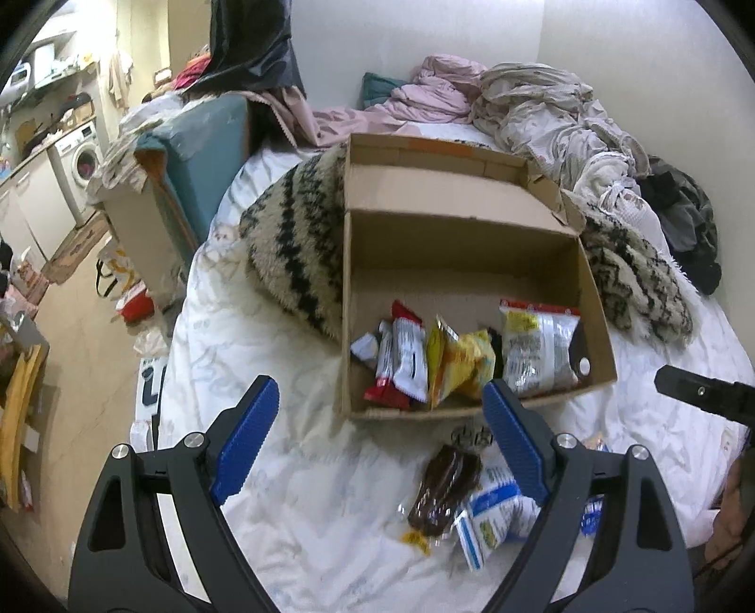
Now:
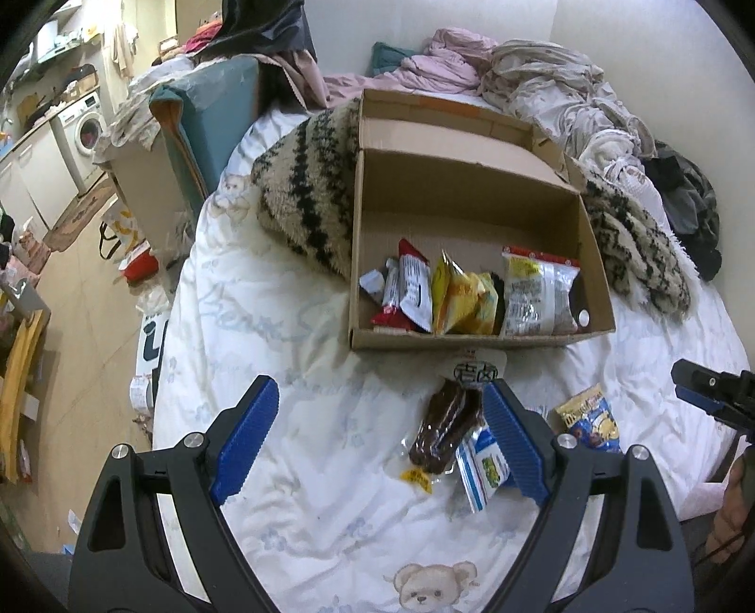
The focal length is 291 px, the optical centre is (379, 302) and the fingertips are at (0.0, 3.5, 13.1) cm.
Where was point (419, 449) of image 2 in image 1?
[417, 512]
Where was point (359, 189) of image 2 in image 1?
[347, 254]
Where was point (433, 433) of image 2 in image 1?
[431, 499]
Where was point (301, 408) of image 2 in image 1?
[299, 478]
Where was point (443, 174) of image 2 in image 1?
[434, 229]
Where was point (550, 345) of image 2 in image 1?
[550, 399]
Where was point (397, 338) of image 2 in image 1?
[391, 418]
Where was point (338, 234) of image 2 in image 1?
[328, 298]
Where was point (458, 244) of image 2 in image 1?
[454, 300]
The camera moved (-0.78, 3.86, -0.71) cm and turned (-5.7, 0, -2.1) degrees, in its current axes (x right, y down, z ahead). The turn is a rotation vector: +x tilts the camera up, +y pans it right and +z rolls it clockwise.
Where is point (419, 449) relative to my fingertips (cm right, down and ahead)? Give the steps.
In image 1: (417, 512)
Lens distortion: too large to triangulate
Estimated depth: about 22.6 cm
Right of the camera: about 3.4 cm
Down from the camera: about 12.6 cm
Offset = (right, down, depth) - fingertips = (3.4, 12.6, 22.6) - (0.0, 3.5, 13.1) = (3.4, 9.1, 9.5) cm
Between the fingers? no
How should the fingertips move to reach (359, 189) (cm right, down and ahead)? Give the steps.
In image 1: (347, 254)
Lens distortion: too large to triangulate
Estimated depth: about 24.1 cm
Right of the camera: about -1.8 cm
Down from the camera: about -9.9 cm
Offset = (right, down, depth) - fingertips = (-1.8, -9.9, 24.1) - (0.0, 3.5, 13.1) = (-1.8, -13.4, 11.0) cm
Between the fingers? no
